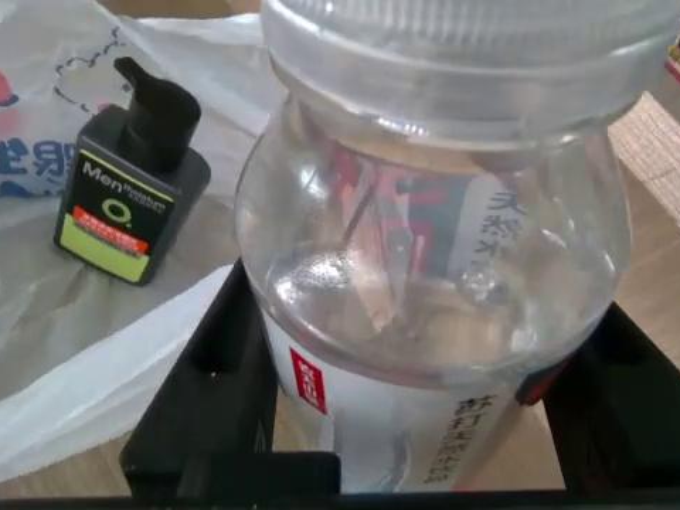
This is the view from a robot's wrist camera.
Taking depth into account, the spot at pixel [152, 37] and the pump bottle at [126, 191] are 0.092 m apart.
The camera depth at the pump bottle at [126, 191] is 0.246 m.
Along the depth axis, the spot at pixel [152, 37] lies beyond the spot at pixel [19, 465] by 0.054 m.
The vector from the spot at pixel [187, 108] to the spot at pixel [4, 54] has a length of 0.128 m.
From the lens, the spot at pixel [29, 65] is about 0.274 m away.
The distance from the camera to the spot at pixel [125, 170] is 0.238 m.
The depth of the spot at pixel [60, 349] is 0.255 m.
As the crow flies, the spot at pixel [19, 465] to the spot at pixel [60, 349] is 0.062 m.
